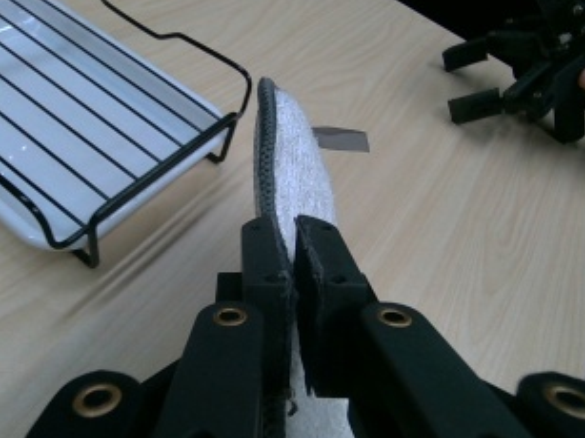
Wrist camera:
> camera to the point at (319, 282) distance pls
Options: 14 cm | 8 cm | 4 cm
8 cm
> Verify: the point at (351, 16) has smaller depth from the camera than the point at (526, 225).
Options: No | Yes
No
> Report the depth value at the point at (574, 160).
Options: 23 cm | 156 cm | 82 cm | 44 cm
44 cm
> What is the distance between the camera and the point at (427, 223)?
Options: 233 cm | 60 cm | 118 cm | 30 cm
30 cm
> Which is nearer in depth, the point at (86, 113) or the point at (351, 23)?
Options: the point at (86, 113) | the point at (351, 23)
the point at (86, 113)
